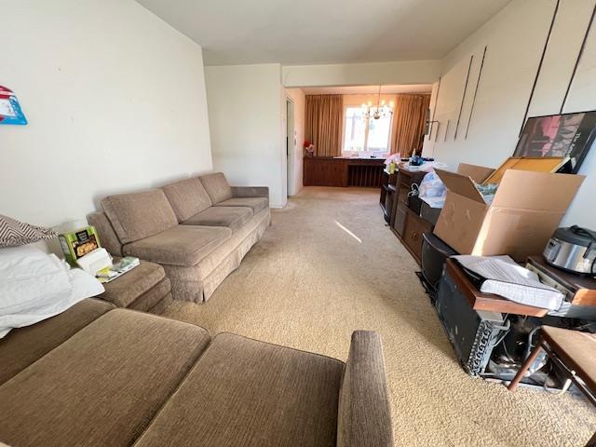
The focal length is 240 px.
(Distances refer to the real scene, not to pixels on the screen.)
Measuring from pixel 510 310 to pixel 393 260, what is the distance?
153 centimetres

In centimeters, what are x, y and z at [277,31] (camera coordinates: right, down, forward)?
(-25, -225, 280)

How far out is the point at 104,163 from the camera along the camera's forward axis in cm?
195

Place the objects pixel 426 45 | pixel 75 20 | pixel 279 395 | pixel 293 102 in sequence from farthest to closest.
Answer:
pixel 293 102 → pixel 426 45 → pixel 75 20 → pixel 279 395

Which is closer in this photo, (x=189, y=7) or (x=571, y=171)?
(x=571, y=171)

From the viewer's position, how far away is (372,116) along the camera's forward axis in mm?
6430

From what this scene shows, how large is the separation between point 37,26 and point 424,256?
3.18 meters

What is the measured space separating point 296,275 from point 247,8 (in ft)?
8.60

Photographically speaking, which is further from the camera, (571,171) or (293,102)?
(293,102)

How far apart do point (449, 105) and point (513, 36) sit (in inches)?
47.2

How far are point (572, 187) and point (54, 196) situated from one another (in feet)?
10.5

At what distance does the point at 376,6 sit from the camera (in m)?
2.25

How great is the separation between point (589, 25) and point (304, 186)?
5.82m

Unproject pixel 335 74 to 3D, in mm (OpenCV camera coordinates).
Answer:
(644, -2550, 4074)

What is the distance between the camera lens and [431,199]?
2.26 meters

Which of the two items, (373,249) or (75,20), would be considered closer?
(75,20)

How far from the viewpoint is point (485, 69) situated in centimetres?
239

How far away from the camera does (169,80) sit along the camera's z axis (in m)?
2.62

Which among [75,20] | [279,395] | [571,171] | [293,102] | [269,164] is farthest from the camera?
[293,102]

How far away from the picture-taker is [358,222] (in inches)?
155

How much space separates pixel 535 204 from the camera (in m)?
1.38

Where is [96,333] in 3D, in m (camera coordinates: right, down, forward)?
(-0.85, 0.47, 1.01)

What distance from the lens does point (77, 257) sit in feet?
4.81
